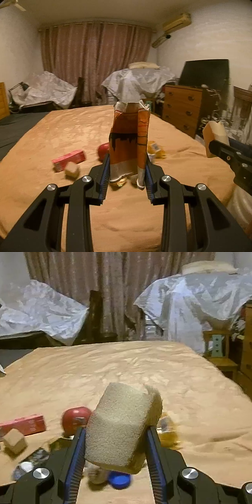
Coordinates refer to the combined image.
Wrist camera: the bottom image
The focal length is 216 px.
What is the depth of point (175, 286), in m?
1.999
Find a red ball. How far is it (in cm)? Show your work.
Pixel: (76, 417)
Edge pixels: (62, 428), (88, 407)
Apparent size = sqrt((88 - 62)^2 + (428 - 407)^2) = 33 px
Physical size: about 7.4 cm
Depth = focal length * physical size / apparent size = 216 * 7.4 / 33 = 48.4 cm
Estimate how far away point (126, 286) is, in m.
2.500
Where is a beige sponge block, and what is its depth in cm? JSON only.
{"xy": [121, 426], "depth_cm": 11.6}
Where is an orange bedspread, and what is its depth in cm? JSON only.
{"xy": [204, 412], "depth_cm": 54.3}
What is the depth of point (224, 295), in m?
1.783
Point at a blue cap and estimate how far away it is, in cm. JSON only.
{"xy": [120, 479], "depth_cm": 32.9}
